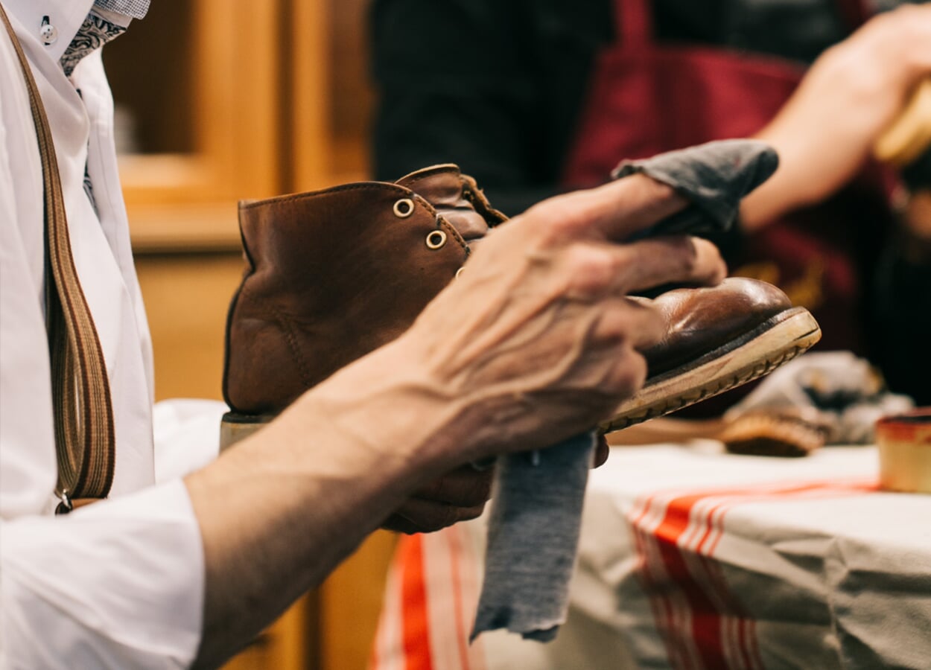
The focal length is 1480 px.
The distance between the lens and the boot sole located at x=671, y=382 is 70.5 cm.
In the real scene, the boot sole located at x=671, y=382 and the brown leather boot located at x=402, y=263 are separated by 14.5 cm, point to point.
Between the gray polishing cloth located at x=565, y=467 and the brown leather boot located at x=402, y=263, the one closer to the camera is the gray polishing cloth.
Depth-wise, the spot at pixel x=714, y=339 exceeds the spot at pixel x=401, y=409 by 11.6 cm.
The spot at pixel x=631, y=206 has a depth from the camera of 60.1 cm.
